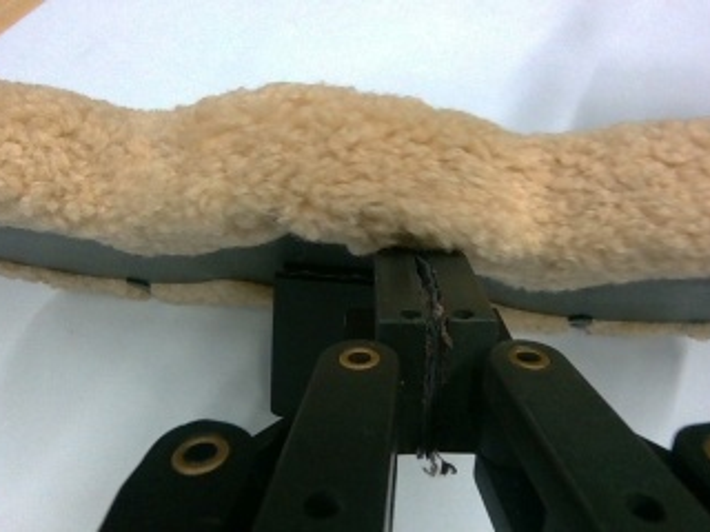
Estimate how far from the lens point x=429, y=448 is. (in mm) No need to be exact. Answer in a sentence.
Point x=429, y=448 is at a depth of 83 mm.
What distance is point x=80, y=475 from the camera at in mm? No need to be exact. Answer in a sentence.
In camera coordinates, point x=80, y=475 has a depth of 181 mm.
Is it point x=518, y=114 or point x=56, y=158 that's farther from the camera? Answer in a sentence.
Comparing point x=56, y=158 and point x=518, y=114, the more distant object is point x=518, y=114.
